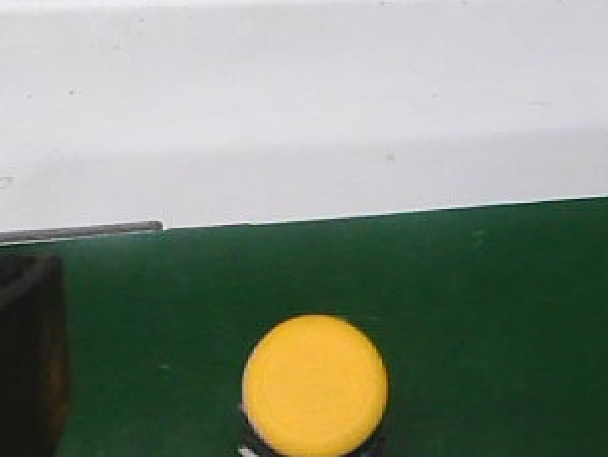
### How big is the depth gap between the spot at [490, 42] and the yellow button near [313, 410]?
About 8.9 inches

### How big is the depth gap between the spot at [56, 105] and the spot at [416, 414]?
About 5.3 inches

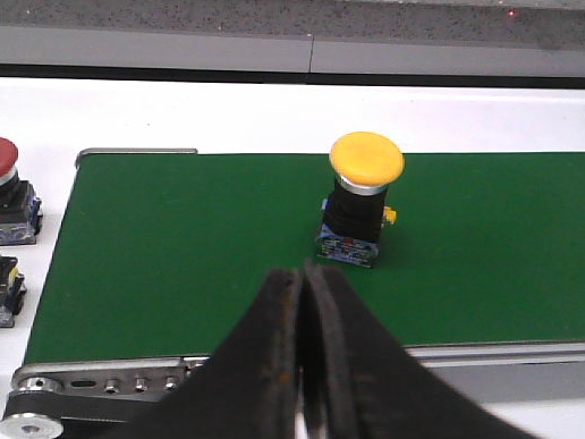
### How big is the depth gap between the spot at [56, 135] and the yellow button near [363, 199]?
About 7.6 inches

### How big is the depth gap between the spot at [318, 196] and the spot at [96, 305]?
About 2.4 inches

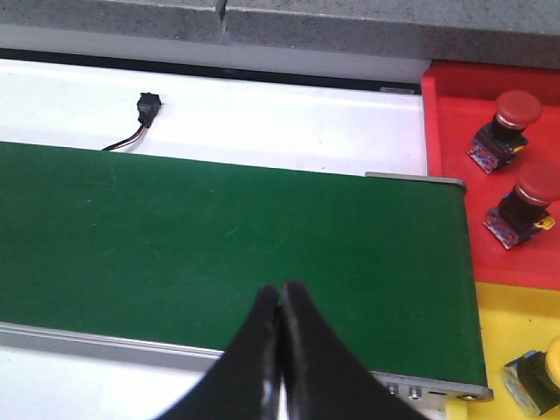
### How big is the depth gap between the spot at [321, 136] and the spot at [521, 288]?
About 5.0 inches

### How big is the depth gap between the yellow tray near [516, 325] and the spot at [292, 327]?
About 9.9 inches

